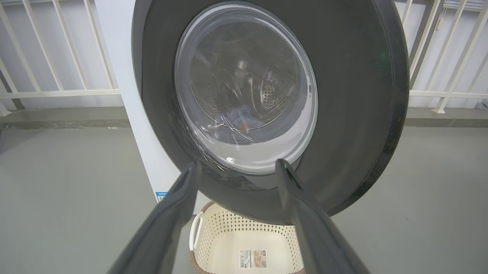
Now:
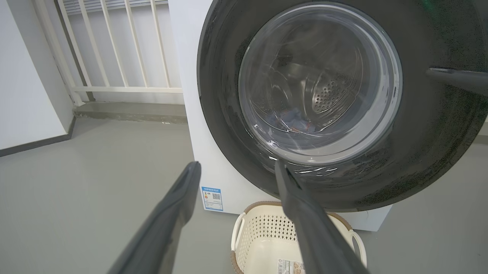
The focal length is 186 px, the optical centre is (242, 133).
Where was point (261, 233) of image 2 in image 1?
[222, 229]
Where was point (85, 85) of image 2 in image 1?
[10, 91]
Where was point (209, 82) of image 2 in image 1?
[148, 82]
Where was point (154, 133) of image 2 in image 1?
[100, 140]
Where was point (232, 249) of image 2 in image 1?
[191, 249]
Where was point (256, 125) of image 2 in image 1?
[205, 124]
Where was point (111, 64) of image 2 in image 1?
[40, 65]
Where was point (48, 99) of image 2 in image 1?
out of view
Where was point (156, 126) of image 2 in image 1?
[101, 133]
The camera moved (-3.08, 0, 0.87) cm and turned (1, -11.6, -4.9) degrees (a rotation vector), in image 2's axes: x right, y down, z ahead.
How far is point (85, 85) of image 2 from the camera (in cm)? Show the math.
In image 1: (10, 91)
Lens distortion: too large to triangulate
Estimated depth ~ 147.4 cm
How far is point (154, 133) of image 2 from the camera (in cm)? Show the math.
In image 1: (100, 140)
Lens distortion: small
Corrected for the turn = (100, 140) rotated by (-1, 11.6, 4.9) degrees = (152, 133)
Disparity in x = 152 - 154 = -2 px, too small to triangulate
Estimated depth ~ 123.7 cm
